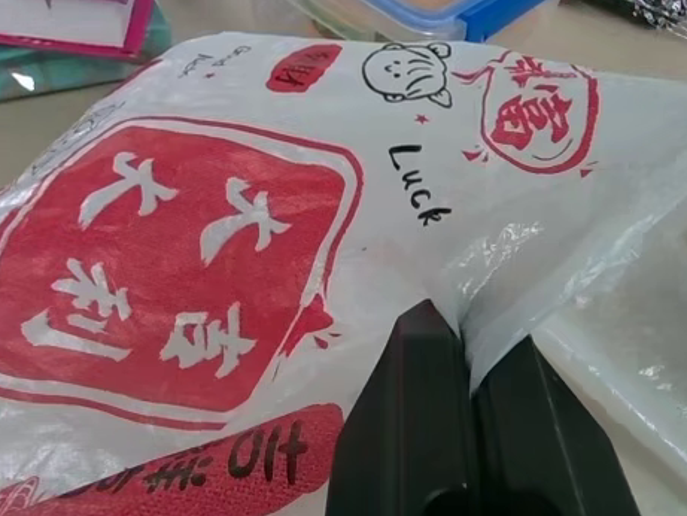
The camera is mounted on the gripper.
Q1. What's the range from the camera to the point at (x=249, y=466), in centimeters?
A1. Approximately 10.6 centimeters.

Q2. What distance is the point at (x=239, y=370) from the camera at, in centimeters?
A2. Approximately 12.8 centimeters.

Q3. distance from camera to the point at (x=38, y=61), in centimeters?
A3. Approximately 27.3 centimeters.

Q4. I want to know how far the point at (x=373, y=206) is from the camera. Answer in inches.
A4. Approximately 5.1 inches.

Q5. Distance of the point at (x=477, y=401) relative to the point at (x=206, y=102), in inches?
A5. Approximately 4.9 inches.

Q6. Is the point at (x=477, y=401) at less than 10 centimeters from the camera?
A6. Yes.

